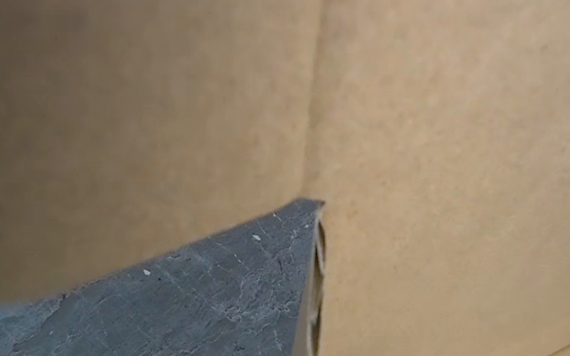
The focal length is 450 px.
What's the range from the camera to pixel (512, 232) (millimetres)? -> Somewhere near 111 millimetres.
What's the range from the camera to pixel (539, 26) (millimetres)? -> Somewhere near 61 millimetres.
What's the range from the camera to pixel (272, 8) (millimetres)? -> Somewhere near 48 millimetres.
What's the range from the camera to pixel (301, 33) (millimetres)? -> Somewhere near 50 millimetres.
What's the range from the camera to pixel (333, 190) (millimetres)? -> Somewhere near 67 millimetres.
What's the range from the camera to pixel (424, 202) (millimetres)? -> Somewhere near 79 millimetres.
